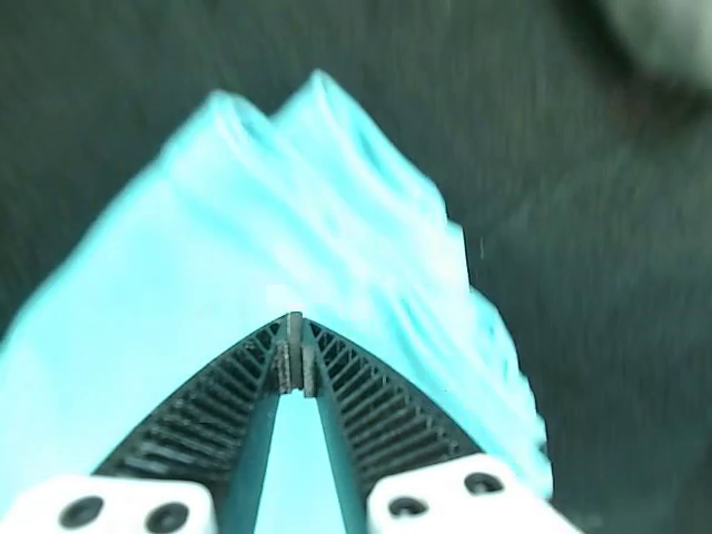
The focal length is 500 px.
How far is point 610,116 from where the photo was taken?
0.456 ft

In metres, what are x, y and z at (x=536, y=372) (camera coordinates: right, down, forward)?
(0.060, 0.035, 0.158)

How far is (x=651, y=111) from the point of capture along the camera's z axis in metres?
0.138

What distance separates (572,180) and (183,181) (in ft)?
0.360

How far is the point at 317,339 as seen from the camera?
0.123 m

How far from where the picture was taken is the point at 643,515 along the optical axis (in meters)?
0.172

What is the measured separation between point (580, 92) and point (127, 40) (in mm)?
121

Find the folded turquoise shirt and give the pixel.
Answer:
(221,221)

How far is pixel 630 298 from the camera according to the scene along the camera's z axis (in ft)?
0.499

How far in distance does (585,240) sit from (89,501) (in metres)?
0.137

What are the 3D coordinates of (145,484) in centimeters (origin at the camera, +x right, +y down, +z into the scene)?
(-2.9, 3.3, 7.4)

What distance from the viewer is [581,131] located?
0.140 m

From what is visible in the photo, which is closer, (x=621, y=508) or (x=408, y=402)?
(x=408, y=402)

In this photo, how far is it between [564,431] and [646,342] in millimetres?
38

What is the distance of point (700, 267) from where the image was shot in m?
0.150

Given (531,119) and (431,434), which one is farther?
(531,119)

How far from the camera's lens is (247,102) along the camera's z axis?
0.138 metres

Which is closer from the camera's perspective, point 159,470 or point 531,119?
point 159,470
